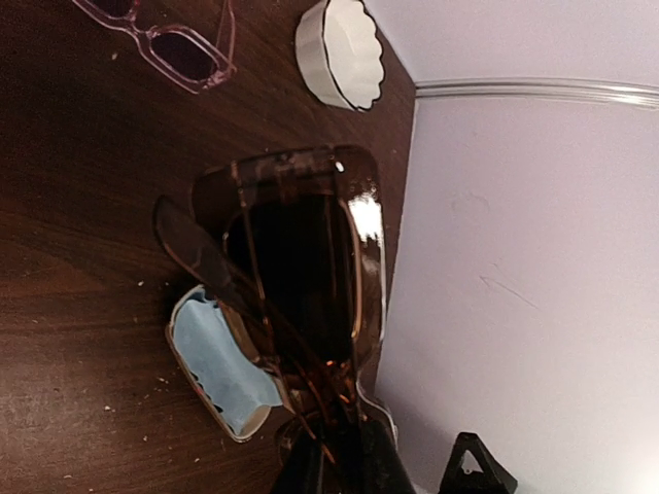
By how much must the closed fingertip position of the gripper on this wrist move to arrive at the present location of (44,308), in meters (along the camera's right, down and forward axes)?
(-0.170, -0.024, 0.055)

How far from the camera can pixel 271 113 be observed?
298mm

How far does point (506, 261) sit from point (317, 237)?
58.2 cm

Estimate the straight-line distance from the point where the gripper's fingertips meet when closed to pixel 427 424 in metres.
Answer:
0.582

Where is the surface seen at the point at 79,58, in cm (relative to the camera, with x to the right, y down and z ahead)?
(-15.5, -11.9, 14.3)

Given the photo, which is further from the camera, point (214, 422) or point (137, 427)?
point (214, 422)

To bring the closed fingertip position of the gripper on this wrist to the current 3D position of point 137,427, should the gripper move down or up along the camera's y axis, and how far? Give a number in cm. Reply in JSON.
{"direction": "down", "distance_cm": 7.2}

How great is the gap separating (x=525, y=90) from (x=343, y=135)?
434 millimetres

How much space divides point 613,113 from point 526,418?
0.598 meters

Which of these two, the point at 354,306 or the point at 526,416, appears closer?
the point at 354,306

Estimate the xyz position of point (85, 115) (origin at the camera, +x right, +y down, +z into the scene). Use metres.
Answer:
(-0.151, -0.085, 0.157)

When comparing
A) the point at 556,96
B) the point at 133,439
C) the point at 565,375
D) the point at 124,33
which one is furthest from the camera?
the point at 556,96

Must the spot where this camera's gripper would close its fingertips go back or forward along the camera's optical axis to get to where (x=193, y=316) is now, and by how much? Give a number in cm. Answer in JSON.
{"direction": "forward", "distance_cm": 13.7}

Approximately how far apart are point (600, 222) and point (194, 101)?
2.072ft

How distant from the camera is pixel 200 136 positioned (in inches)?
9.29

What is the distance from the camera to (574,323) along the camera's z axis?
49.4cm

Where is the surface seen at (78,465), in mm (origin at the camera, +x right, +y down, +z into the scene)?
(-177, 141, 160)

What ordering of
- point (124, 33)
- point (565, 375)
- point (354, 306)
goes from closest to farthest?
point (354, 306) < point (124, 33) < point (565, 375)

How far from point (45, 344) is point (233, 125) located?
0.701 ft

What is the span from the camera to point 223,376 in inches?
10.28

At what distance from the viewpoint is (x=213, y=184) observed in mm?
72

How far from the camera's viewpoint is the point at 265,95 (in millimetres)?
288

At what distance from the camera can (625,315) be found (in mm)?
448

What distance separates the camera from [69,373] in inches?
6.36

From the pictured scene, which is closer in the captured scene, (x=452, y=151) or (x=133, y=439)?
(x=133, y=439)

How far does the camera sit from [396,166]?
1.853 ft

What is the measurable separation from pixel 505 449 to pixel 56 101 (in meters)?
0.736
